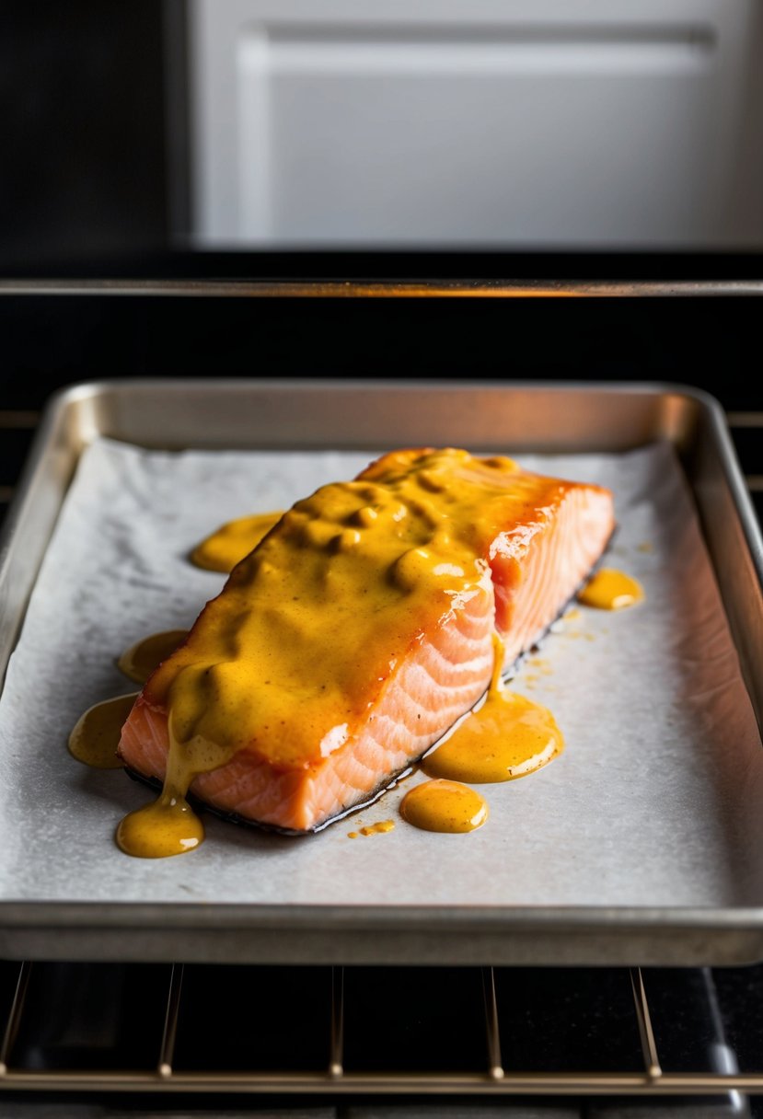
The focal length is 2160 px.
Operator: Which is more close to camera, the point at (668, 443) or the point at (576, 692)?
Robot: Looks like the point at (576, 692).
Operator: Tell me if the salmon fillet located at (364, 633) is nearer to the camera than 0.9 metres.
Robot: yes
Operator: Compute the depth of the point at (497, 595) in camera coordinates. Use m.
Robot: Its depth is about 0.592 metres.
